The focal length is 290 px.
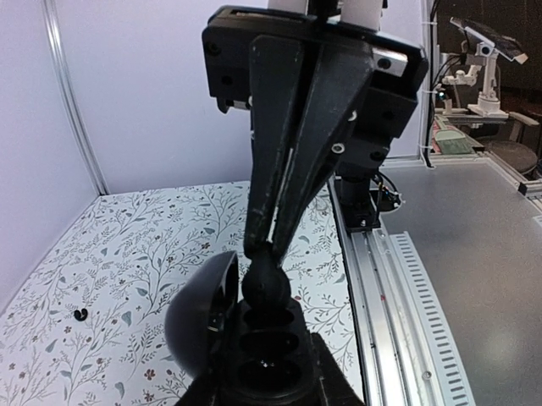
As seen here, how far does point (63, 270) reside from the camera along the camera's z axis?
528 mm

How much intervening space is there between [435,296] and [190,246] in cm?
45.4

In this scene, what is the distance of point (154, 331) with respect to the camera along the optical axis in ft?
1.268

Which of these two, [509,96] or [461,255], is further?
[509,96]

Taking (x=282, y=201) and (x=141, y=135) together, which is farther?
(x=141, y=135)

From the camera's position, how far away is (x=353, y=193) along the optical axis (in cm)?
56.6

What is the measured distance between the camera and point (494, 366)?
0.811 ft

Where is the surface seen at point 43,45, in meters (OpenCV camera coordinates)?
(-0.661, -0.452, 0.585)

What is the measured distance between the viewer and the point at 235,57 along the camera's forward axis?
114mm

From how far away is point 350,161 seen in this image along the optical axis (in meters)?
0.146

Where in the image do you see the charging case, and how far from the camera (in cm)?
(273, 345), 7.9 cm

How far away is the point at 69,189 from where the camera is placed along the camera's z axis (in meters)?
0.728

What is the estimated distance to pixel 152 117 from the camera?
754mm

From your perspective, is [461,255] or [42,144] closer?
[461,255]

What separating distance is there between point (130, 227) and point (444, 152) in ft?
2.989

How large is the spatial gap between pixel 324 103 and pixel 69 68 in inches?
36.90

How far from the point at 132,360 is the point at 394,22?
2.861 feet

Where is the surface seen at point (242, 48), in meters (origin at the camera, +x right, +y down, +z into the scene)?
(-0.011, -0.062, 0.109)
